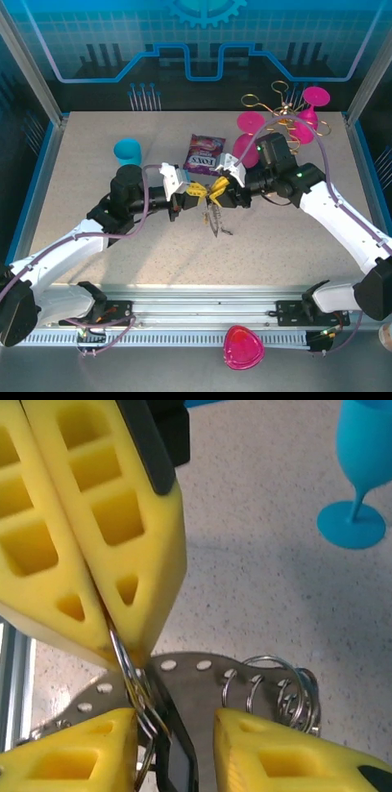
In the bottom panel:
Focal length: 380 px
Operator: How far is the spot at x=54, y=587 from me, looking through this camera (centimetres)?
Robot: 7 centimetres
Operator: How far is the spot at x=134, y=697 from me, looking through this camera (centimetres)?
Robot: 9 centimetres
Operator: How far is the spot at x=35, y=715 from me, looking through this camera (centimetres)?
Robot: 35 centimetres
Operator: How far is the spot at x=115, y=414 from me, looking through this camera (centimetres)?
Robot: 8 centimetres
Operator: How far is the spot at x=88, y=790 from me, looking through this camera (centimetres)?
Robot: 6 centimetres
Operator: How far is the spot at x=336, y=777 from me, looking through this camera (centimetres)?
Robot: 6 centimetres
